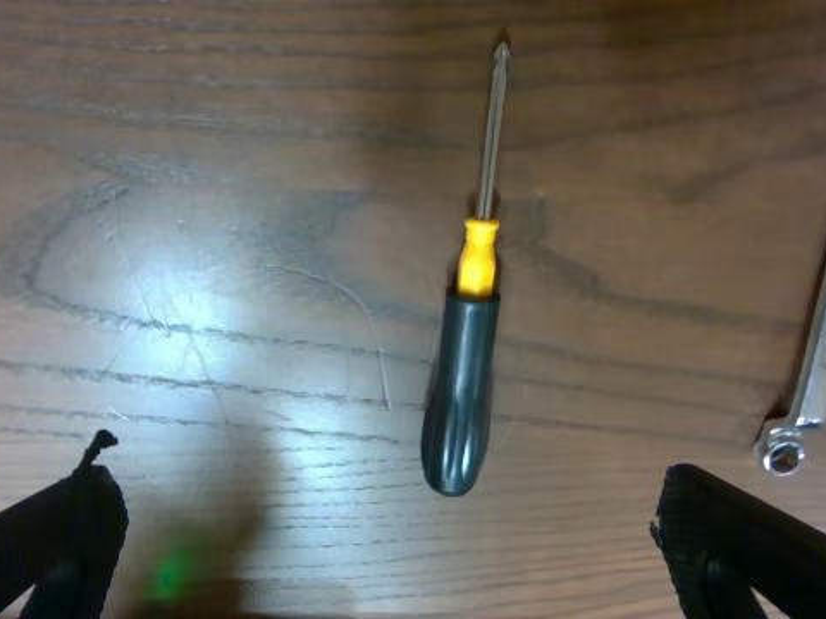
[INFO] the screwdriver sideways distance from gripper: Right by 1 in
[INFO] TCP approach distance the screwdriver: 3 in
